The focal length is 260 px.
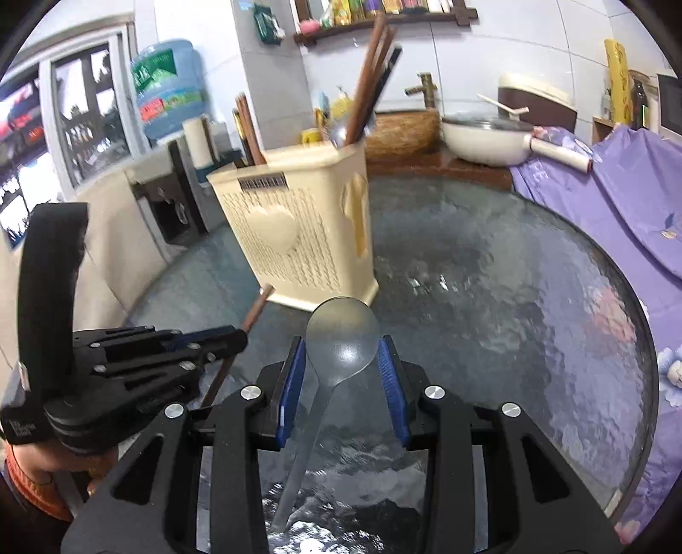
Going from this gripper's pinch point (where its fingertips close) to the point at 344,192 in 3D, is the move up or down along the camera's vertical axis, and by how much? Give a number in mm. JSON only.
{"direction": "up", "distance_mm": 97}

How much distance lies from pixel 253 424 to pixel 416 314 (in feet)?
0.679

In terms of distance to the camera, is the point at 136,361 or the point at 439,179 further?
the point at 439,179

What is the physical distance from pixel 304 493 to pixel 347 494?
1.17 inches

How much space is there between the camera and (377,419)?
17.1 cm

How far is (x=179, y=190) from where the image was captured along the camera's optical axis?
0.737 meters

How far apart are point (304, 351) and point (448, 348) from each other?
0.147 metres

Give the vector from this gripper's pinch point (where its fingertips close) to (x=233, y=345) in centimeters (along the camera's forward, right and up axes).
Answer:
(3.5, -7.4, -1.2)

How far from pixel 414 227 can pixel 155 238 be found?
108.4 centimetres

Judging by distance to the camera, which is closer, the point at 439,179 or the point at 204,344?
the point at 204,344

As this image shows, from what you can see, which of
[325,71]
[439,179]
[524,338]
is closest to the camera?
[524,338]

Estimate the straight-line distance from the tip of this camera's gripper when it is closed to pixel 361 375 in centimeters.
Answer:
9.1

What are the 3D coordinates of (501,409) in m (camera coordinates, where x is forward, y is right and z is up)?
(0.063, 0.050, -0.042)

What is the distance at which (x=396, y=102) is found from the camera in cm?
91.1

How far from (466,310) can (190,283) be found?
0.390 metres

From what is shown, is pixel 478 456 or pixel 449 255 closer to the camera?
pixel 478 456

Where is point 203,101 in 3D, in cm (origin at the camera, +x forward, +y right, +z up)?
(74.6, -53.0, 67.0)

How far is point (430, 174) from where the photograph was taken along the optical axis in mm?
582

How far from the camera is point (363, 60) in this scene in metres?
0.830

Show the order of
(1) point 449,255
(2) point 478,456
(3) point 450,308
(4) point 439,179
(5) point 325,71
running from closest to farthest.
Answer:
(2) point 478,456 → (3) point 450,308 → (1) point 449,255 → (4) point 439,179 → (5) point 325,71

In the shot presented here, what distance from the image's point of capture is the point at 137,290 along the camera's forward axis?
88.2 centimetres

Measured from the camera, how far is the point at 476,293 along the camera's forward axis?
0.827ft

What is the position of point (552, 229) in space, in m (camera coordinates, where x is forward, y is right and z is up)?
(0.322, 0.348, 0.076)

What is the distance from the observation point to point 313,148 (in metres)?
0.232

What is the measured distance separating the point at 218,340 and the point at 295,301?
13.4cm

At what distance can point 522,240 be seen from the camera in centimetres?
31.1

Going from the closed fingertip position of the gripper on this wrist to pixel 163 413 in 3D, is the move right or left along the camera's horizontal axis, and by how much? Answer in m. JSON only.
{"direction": "left", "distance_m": 0.057}
